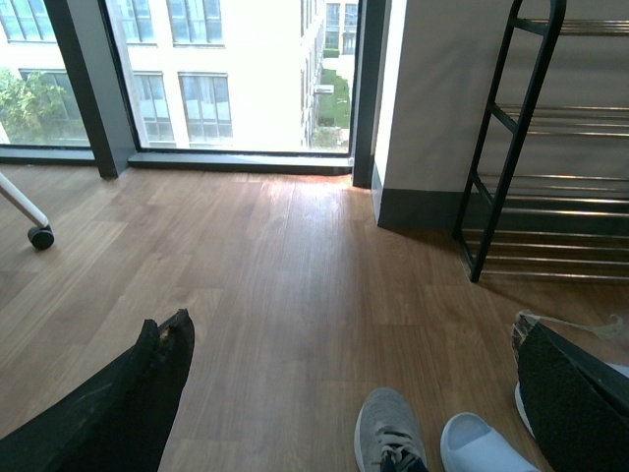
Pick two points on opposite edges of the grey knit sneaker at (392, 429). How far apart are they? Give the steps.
Physical size ≈ 8.3 cm
Endpoints: (356, 429), (419, 429)
Size in the image = 419 − 356 = 63 px
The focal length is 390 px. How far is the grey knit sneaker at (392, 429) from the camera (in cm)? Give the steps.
Distance = focal length × physical size / size in the image = 390 × 8.3 / 63 = 51.4 cm
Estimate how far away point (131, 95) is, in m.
1.434
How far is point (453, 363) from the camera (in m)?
0.707
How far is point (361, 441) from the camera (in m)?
0.520
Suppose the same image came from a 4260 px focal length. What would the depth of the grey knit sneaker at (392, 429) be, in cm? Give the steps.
Distance = focal length × physical size / size in the image = 4260 × 8.3 / 63 = 561.2 cm
